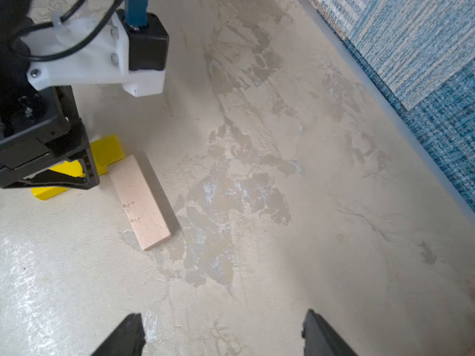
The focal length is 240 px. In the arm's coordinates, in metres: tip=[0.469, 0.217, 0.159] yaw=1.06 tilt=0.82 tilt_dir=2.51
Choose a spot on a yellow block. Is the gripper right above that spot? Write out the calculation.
Yellow block: pixel (107, 152)
Spot straight below the gripper: (206, 308)
Gap right in the picture ≈ -0.108 m
Gap up in the picture ≈ 0.140 m
Picture right, in the arm's axes = (cos(yaw), sin(yaw)) = (cos(1.06), sin(1.06)) = (0.489, 0.872)
Picture up, in the arm's axes = (-sin(yaw), cos(yaw)) = (-0.872, 0.489)
Move = gap right × picture right + gap up × picture up = -0.108 × (0.489, 0.872) + 0.140 × (-0.872, 0.489) = (-0.175, -0.026) m
Target = tip + move = (0.469, 0.217) + (-0.175, -0.026) = (0.294, 0.191) m
Distance to move = √((-0.175)² + (-0.026)²) = 0.177 m
Lined up (within 0.02 m)? 0.177 ≥ 0.02, so no
